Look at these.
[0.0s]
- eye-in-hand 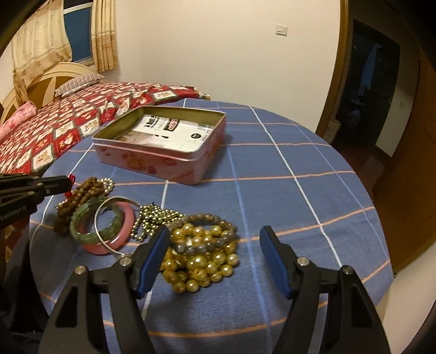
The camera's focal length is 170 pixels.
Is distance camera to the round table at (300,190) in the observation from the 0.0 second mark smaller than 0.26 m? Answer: Yes
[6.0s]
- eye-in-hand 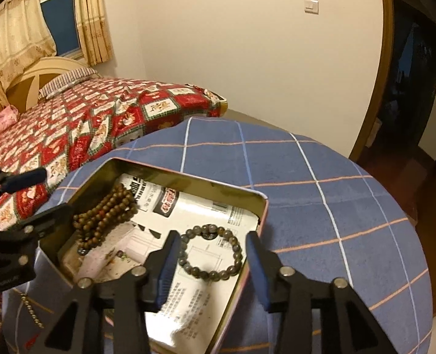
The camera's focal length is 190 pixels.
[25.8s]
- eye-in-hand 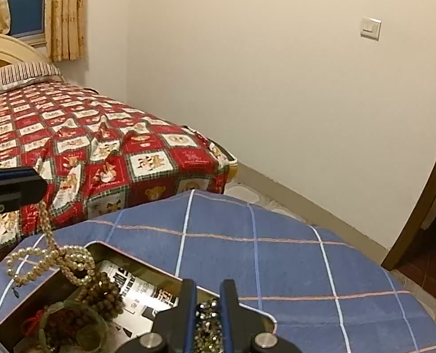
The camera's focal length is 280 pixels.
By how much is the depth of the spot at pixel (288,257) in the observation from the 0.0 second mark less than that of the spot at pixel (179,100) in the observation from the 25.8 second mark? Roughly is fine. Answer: 1.87 m
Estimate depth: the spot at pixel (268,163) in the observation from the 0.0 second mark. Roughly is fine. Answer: 0.25 m
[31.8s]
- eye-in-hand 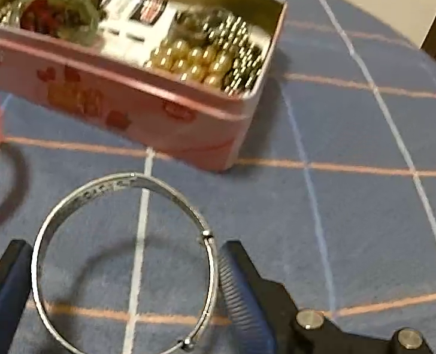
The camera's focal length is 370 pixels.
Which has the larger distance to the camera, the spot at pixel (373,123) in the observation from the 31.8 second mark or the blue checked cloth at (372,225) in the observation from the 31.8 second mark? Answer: The spot at pixel (373,123) in the observation from the 31.8 second mark
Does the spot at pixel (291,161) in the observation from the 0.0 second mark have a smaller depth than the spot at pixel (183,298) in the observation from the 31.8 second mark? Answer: No
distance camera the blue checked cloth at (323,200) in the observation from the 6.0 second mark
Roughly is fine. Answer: 0.21 m
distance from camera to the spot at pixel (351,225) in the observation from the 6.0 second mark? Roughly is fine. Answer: 0.18 m
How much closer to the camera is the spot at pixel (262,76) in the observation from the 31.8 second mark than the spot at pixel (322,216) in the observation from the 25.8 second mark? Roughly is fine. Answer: 1.21 m
